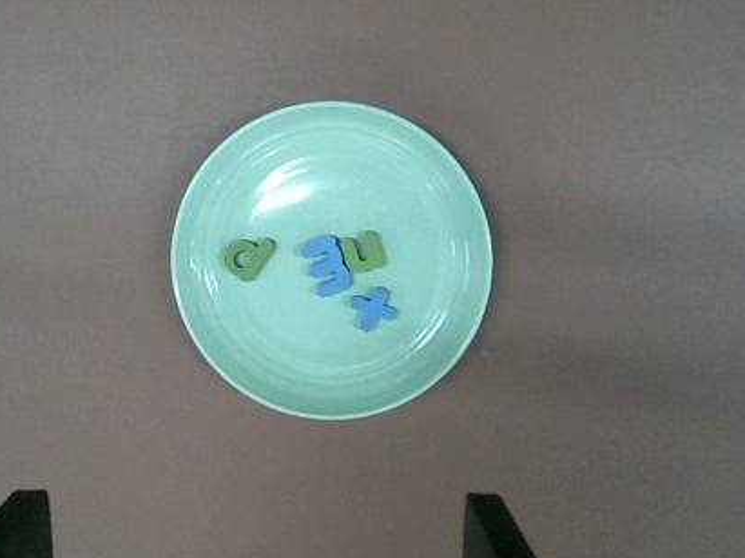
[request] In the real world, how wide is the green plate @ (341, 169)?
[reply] 201 millimeters
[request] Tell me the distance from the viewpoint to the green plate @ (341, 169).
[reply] 450 millimeters
